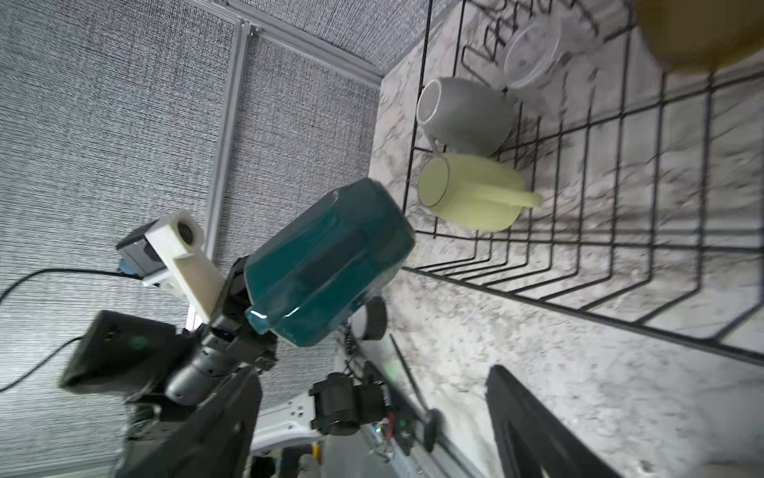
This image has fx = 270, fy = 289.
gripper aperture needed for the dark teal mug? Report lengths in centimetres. I'd say 7.0 centimeters.
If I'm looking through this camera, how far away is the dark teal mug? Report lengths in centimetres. Maybe 16.2 centimeters.
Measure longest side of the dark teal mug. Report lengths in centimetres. 11.6 centimeters.
